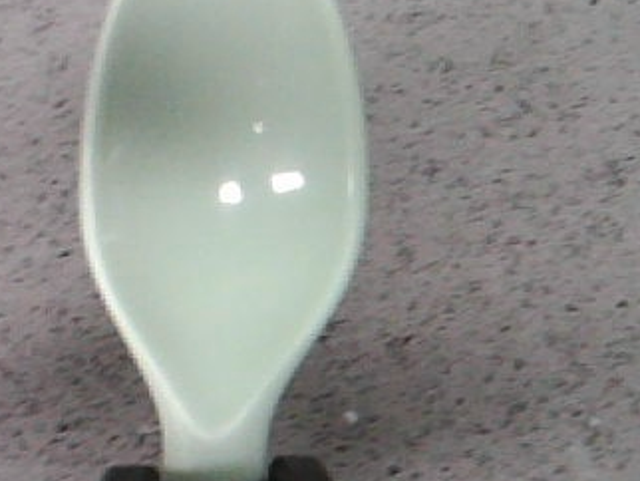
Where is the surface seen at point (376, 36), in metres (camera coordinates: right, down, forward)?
(0.016, -0.060, 0.298)

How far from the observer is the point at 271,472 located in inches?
4.47

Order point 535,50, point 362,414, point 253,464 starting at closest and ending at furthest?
point 253,464, point 362,414, point 535,50

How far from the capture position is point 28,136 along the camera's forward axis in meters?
0.28

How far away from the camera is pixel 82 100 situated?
0.29 m

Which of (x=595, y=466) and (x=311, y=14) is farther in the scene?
(x=595, y=466)

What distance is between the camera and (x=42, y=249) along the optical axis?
27.7 cm

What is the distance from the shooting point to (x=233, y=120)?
0.12 meters

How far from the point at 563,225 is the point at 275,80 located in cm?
19.0

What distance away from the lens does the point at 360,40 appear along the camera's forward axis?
0.30m

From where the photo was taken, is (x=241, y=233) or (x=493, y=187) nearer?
(x=241, y=233)

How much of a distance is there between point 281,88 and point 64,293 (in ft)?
0.57

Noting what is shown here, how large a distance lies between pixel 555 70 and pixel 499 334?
0.08 m

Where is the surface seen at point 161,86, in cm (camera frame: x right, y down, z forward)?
(-1.9, -1.8, 11.6)

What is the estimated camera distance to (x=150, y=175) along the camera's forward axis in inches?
4.63

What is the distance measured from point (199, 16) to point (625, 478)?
212 mm

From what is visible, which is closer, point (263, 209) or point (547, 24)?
point (263, 209)

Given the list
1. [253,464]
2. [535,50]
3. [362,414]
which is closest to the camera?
[253,464]

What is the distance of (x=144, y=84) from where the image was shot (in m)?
0.12

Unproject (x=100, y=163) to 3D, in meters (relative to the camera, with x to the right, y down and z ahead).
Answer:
(-0.026, -0.009, 0.118)

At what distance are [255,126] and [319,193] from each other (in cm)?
1.1

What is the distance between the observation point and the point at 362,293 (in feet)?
0.93

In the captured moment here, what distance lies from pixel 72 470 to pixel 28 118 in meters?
0.10
